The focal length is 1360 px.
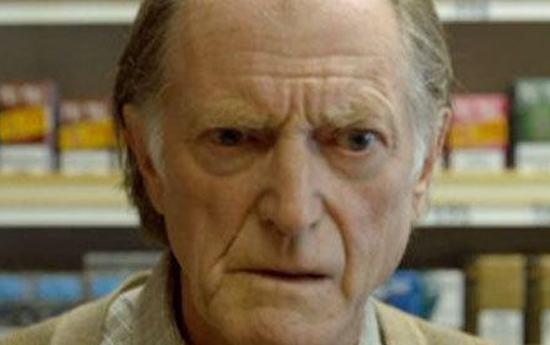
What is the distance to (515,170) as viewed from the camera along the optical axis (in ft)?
10.0

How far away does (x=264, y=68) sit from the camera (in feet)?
3.68

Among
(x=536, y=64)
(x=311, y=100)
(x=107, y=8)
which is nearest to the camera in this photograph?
(x=311, y=100)

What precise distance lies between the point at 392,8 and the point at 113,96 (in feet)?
0.98

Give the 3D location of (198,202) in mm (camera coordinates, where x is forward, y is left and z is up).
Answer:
(1153, 65, -25)

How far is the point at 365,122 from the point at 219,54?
14cm

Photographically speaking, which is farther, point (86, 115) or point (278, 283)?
point (86, 115)

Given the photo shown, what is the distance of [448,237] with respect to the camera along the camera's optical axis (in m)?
3.54

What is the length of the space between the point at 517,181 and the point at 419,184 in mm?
1775

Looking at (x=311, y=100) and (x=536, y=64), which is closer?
(x=311, y=100)

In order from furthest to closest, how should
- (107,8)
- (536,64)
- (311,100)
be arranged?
(536,64), (107,8), (311,100)

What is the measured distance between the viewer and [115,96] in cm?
133

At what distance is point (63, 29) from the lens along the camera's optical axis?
11.8ft

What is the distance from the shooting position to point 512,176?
3.00 meters

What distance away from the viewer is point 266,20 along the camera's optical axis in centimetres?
113

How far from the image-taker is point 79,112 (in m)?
3.07

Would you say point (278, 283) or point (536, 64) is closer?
point (278, 283)

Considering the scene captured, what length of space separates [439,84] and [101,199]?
183cm

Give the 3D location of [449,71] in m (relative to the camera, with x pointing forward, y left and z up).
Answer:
(1.31, -0.17, 0.10)

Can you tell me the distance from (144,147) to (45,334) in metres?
0.22

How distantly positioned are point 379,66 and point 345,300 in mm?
202

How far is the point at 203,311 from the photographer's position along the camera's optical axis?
1161 millimetres

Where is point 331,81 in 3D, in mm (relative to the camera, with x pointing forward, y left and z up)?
(1130, -47, 75)
